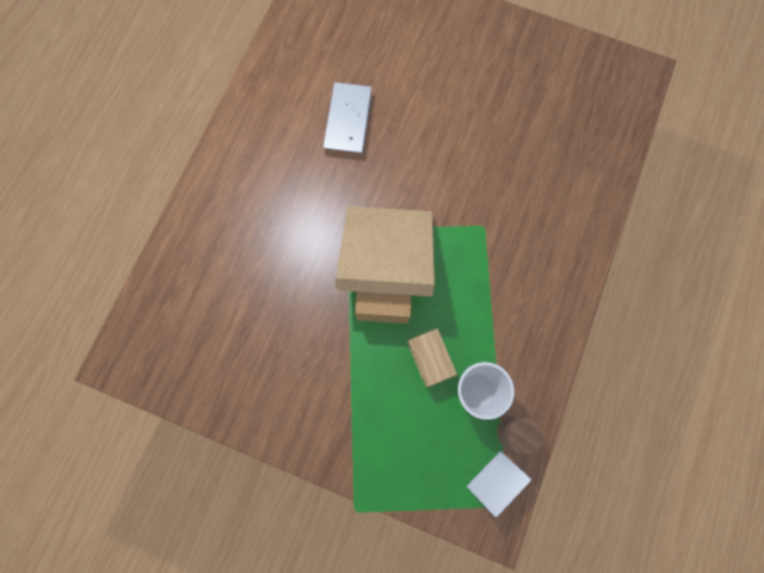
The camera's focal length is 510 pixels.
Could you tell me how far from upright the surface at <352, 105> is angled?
90 degrees
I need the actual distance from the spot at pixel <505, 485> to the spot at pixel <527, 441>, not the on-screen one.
91 millimetres
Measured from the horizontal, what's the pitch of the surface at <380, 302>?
0 degrees
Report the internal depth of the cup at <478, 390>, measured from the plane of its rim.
70 millimetres
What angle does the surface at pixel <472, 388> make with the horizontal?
0 degrees
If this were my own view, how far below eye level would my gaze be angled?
78 degrees
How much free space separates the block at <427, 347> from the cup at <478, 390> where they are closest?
9 millimetres
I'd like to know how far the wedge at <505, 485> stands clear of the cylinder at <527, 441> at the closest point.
11 millimetres
